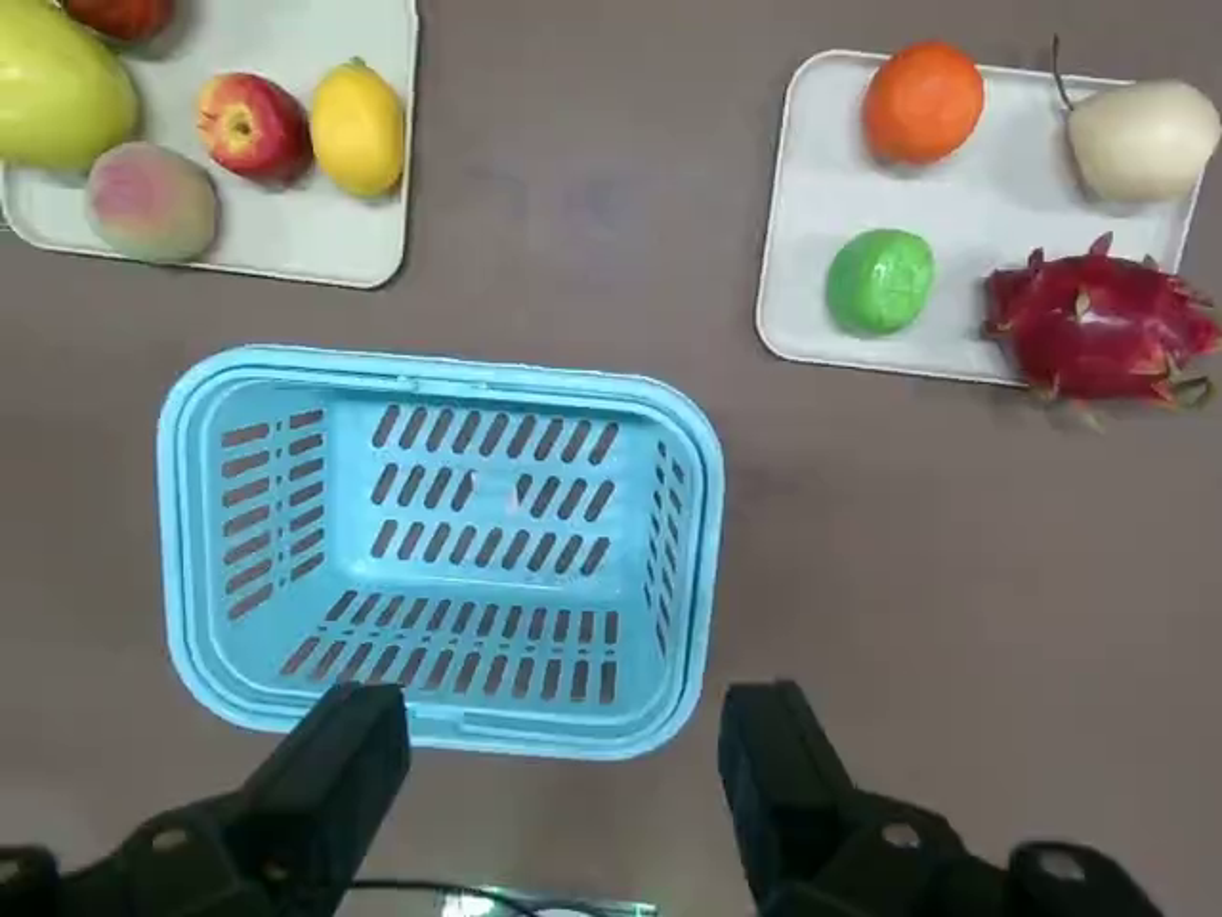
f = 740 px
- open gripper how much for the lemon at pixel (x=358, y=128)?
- 62 mm
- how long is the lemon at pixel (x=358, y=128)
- 89 mm
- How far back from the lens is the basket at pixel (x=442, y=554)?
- 612 mm
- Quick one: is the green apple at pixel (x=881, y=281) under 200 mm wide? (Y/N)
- Y
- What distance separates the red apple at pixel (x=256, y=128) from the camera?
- 492 mm
